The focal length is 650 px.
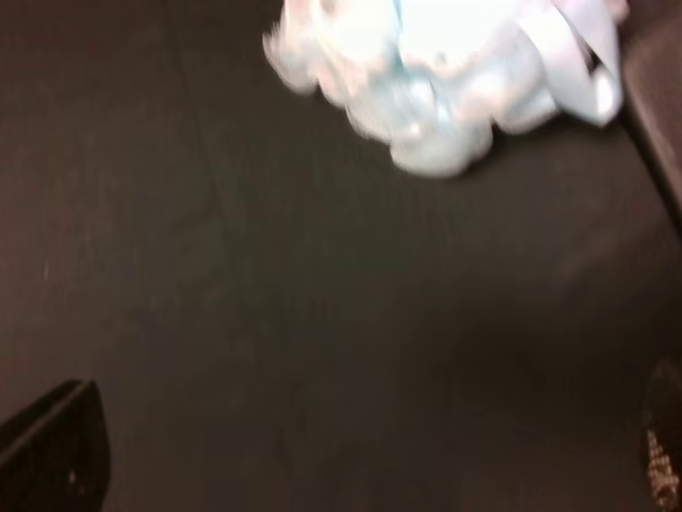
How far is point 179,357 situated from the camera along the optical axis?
1.219 feet

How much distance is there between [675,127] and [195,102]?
0.824ft

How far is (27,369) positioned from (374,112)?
24.5 cm

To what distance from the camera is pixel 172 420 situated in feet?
1.223

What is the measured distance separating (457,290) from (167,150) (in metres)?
0.180

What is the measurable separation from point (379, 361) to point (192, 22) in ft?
0.704

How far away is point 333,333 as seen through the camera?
369 millimetres

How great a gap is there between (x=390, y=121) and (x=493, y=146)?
0.076m

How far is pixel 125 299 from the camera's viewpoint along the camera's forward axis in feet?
1.214

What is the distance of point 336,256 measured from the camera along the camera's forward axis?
1.202 ft

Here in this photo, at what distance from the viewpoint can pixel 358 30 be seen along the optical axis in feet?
0.950

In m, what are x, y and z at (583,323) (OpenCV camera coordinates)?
(0.136, 0.040, 0.366)

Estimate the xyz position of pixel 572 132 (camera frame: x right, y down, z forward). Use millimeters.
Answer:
(128, -66, 359)

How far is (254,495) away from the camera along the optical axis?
0.374 meters

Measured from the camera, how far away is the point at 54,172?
1.198 ft

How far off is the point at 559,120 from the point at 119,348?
10.92 inches

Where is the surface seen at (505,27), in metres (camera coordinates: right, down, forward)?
(0.072, -0.097, 0.282)

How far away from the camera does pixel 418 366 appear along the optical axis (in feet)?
1.209
